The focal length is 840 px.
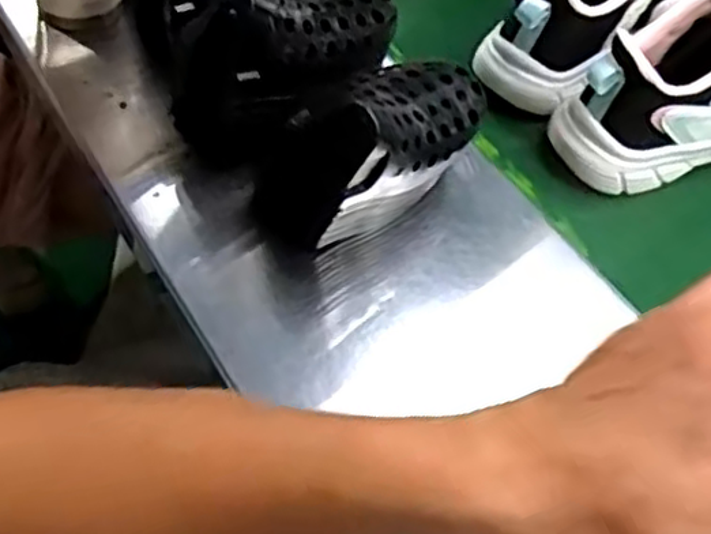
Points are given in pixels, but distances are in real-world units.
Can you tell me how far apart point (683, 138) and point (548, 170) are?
0.100 m

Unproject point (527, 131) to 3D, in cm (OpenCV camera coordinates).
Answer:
(12.7, -10.3, 64.0)

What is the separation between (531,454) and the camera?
0.263 meters

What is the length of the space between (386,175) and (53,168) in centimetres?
44.9

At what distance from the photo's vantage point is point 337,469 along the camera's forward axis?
27.7 cm

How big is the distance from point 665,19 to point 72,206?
1.880 ft

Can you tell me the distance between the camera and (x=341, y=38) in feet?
1.635

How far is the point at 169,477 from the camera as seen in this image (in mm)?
284

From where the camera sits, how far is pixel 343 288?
1.835 feet

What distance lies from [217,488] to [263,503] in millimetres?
16

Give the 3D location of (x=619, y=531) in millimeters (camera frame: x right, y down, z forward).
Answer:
(73, 74, 252)

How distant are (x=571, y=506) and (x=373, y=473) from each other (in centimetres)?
5.9

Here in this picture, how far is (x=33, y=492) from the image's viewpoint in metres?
0.287

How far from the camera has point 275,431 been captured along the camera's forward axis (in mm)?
288

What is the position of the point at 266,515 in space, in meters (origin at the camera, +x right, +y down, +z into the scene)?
(-0.030, 0.081, 0.280)

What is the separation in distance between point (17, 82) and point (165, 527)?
61.8cm

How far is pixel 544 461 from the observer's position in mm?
260

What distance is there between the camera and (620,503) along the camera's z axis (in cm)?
25.0
